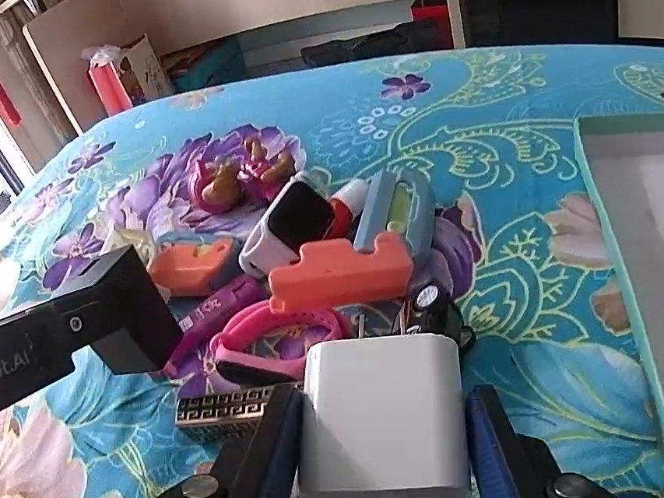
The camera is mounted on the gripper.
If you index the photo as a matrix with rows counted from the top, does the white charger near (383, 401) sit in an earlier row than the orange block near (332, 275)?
no
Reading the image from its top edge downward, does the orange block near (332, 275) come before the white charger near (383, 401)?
yes
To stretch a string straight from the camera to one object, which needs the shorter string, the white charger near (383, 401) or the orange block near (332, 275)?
the white charger
